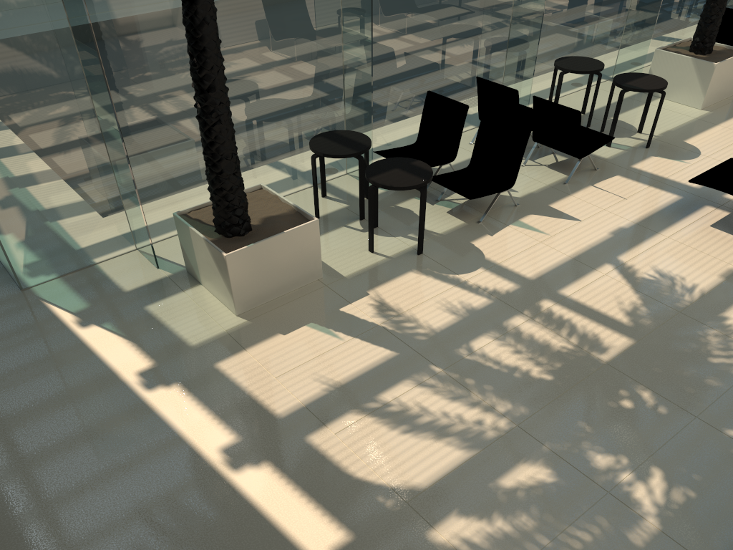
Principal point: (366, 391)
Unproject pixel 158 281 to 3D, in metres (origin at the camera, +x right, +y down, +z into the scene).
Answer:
(-2.08, -1.10, 6.25)

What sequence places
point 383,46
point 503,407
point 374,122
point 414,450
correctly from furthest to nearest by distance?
point 374,122 → point 383,46 → point 503,407 → point 414,450

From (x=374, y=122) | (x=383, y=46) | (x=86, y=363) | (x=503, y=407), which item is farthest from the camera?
(x=374, y=122)

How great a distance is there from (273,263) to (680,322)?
3.76m

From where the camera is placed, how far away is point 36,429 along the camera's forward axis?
4.79 meters

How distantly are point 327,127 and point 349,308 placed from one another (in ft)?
9.23

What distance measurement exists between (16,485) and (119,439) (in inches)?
29.3

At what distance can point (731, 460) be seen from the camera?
177 inches

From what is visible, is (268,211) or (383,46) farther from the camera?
(383,46)

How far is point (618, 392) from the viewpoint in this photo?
16.5ft

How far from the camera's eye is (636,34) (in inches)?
390

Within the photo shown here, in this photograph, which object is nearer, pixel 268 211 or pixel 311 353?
pixel 311 353

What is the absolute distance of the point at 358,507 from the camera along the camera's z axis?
424cm

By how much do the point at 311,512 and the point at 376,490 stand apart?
0.48 m

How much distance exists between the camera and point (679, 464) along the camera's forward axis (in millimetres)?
4486

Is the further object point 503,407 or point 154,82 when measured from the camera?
point 154,82

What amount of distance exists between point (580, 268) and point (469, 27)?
3.87 meters

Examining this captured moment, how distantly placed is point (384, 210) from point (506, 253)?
158cm

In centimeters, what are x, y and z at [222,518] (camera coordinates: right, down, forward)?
(-97, 85, 419)

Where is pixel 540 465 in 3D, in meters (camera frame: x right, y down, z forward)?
(1.25, 0.54, 4.49)

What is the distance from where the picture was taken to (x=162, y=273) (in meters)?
6.36

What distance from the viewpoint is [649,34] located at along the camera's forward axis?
9768mm

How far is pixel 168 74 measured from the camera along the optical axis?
5941 mm
